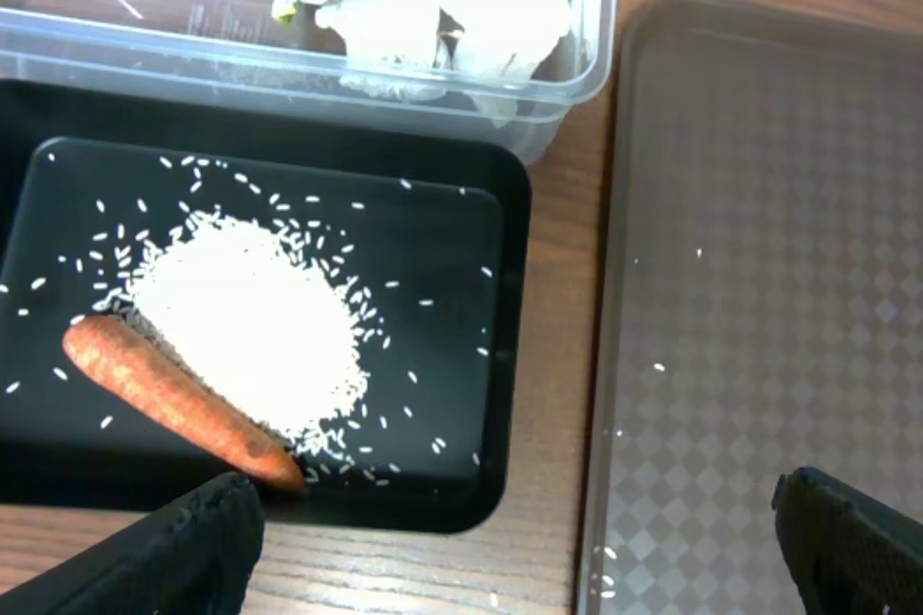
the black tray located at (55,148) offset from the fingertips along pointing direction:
231 millimeters
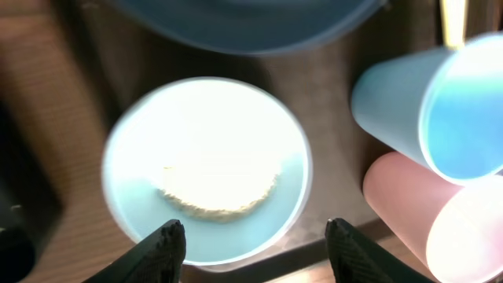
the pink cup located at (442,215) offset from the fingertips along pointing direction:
45 millimeters
